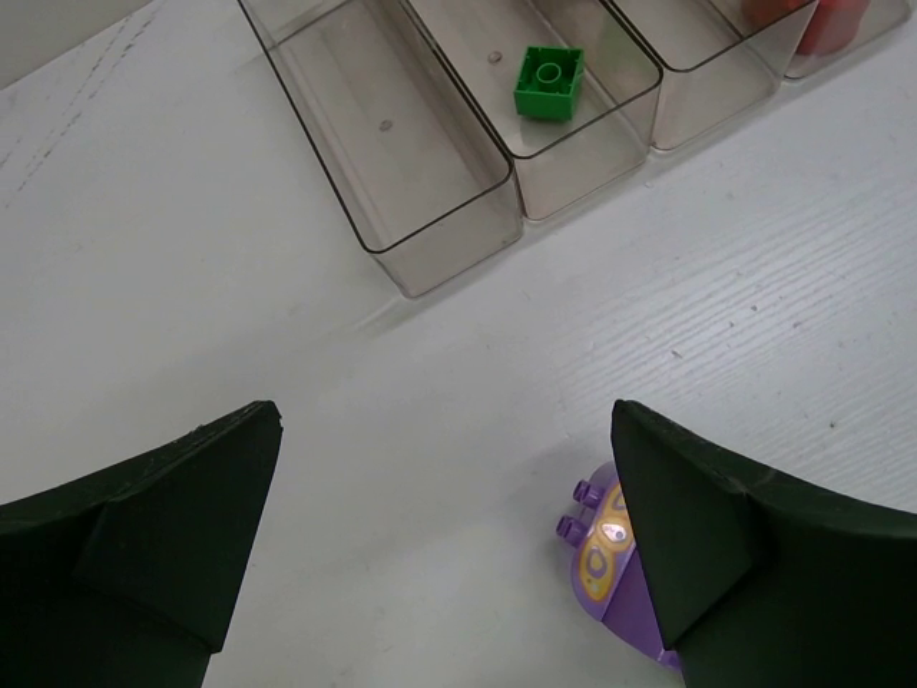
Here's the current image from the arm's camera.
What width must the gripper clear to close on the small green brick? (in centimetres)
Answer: about 3.5 cm
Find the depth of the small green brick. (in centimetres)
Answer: about 29.7 cm
